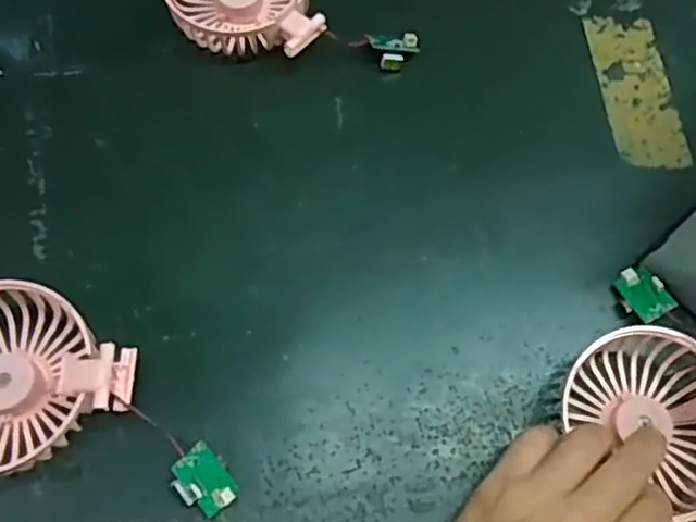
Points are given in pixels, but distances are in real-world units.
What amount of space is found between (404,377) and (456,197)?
0.357 feet

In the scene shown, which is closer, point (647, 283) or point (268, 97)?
point (647, 283)

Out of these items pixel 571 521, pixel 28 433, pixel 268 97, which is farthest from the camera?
pixel 268 97

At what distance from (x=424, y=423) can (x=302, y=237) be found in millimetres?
120

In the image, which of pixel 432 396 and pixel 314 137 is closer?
pixel 432 396

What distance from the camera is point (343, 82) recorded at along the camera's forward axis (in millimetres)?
432

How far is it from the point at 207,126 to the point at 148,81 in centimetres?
4.9

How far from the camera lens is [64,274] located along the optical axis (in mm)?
387

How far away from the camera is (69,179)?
16.12 inches

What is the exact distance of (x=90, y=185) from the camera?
0.41 metres

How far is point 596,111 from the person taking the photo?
425mm

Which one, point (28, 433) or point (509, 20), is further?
point (509, 20)

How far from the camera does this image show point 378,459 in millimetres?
354

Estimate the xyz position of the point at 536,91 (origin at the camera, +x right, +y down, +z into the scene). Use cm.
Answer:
(11.7, -10.5, 42.9)

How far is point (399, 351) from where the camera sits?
37.4 centimetres

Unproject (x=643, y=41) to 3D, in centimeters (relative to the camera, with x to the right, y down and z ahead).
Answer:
(19.1, -14.2, 44.2)

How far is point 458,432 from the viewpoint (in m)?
0.36

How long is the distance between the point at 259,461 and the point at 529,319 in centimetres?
15.9

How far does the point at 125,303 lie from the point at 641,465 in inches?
10.43

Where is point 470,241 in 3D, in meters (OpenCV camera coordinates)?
(0.069, -0.011, 0.397)

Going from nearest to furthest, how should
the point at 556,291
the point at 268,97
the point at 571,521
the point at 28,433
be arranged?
the point at 571,521 → the point at 28,433 → the point at 556,291 → the point at 268,97

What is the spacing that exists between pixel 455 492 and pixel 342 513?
56 millimetres

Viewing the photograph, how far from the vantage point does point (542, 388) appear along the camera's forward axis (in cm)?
36.6
